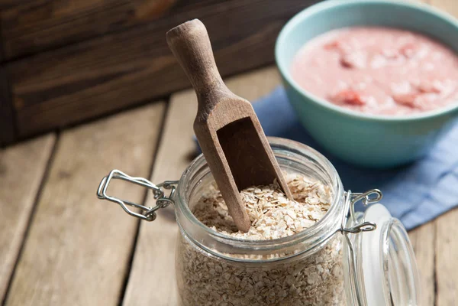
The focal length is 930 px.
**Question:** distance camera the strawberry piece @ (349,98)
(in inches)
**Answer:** ~28.9 in

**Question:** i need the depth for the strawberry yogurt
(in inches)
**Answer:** ~30.2 in

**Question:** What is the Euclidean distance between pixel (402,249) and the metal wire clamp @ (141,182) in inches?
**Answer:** ~7.1 in

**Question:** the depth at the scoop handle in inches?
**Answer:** ~20.4 in

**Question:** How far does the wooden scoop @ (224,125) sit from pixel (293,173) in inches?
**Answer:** ~3.3 in

